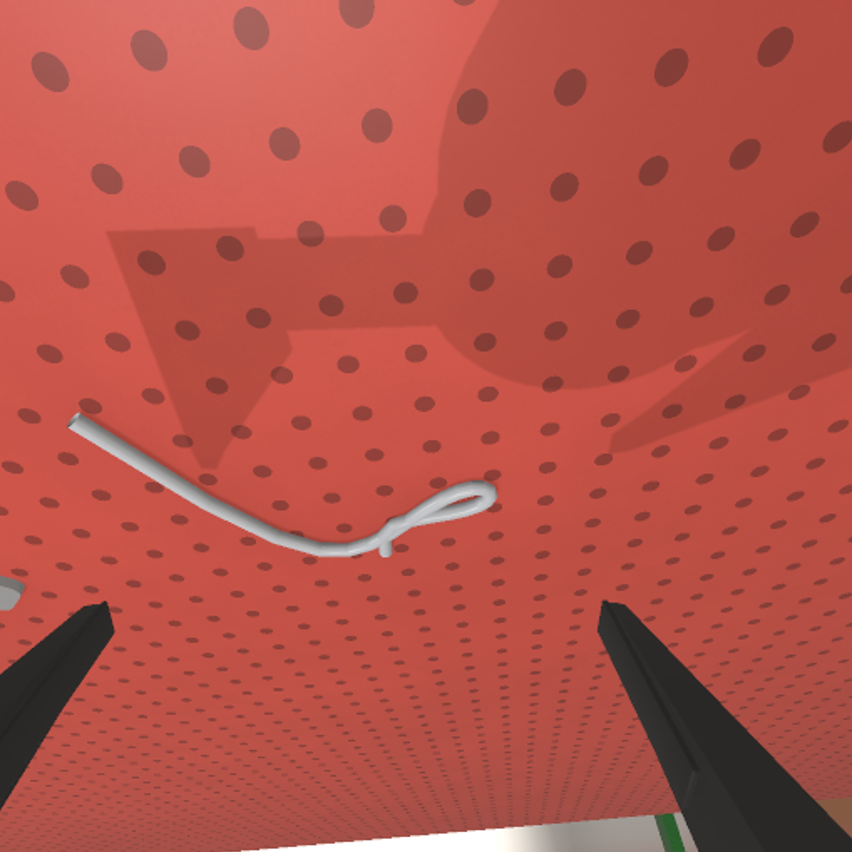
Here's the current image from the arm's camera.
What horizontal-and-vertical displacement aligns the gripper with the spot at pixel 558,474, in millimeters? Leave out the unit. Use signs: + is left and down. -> (-59, -8)
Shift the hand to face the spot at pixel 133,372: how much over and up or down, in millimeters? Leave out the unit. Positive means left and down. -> (+55, -47)
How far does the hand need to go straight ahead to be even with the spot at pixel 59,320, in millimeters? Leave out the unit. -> 25
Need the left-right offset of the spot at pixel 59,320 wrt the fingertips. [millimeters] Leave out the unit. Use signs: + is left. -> +66
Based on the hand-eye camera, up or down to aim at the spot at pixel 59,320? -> up
